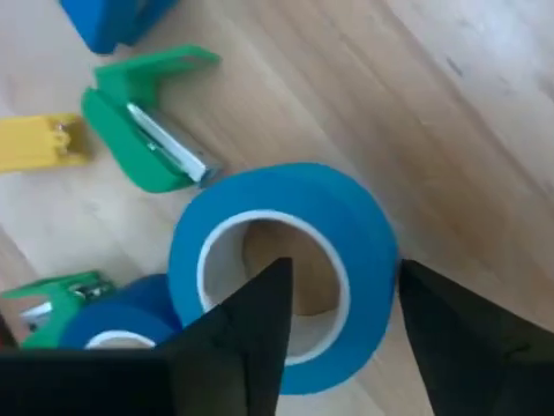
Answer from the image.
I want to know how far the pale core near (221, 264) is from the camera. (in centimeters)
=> around 10.5 cm
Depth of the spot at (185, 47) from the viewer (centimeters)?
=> around 10.3 cm
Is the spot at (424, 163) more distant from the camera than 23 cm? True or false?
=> false
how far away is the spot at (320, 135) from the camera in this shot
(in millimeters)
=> around 106 mm
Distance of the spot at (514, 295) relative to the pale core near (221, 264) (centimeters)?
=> around 8.0 cm
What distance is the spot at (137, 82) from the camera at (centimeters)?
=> around 11.1 cm
